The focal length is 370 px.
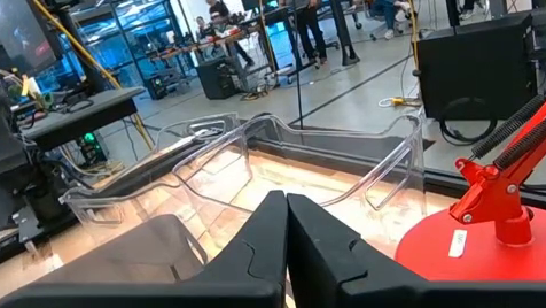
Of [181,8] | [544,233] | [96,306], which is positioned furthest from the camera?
[181,8]

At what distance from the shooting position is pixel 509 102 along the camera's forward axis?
2068 mm

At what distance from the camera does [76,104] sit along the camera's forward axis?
1142mm

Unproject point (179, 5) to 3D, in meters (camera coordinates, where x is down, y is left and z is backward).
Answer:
(-2.061, 1.300, -5.001)

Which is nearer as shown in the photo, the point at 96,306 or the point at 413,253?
the point at 96,306

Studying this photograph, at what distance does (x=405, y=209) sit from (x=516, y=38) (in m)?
2.010

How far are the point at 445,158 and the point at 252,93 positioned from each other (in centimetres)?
271.0

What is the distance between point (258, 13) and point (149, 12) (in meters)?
1.694

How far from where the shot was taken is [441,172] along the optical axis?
413 mm

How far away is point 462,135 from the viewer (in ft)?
7.127

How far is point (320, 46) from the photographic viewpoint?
187.59 inches

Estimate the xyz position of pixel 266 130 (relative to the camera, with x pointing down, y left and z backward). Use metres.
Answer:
(-0.044, 0.013, -0.687)

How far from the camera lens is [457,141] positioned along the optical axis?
6.951 feet

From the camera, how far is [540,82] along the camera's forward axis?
216.9 cm

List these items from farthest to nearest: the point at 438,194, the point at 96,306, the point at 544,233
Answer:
the point at 438,194 → the point at 544,233 → the point at 96,306

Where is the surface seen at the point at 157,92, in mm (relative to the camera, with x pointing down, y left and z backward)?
(-871, 1638, -5153)

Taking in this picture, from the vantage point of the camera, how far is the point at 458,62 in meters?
2.131

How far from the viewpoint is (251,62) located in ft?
14.614

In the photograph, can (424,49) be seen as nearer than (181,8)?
Yes

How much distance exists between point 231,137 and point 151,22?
4.985 metres

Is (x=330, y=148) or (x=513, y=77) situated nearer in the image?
(x=330, y=148)

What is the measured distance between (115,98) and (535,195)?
0.973 m

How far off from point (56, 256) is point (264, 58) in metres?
4.181
